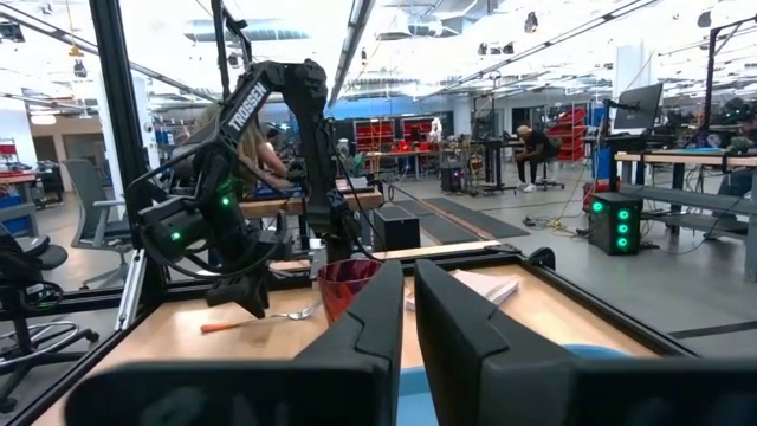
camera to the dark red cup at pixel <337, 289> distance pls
48.6 centimetres

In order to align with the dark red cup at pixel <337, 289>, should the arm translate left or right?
left

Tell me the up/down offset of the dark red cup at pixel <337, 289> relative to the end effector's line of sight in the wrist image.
20.9 centimetres down

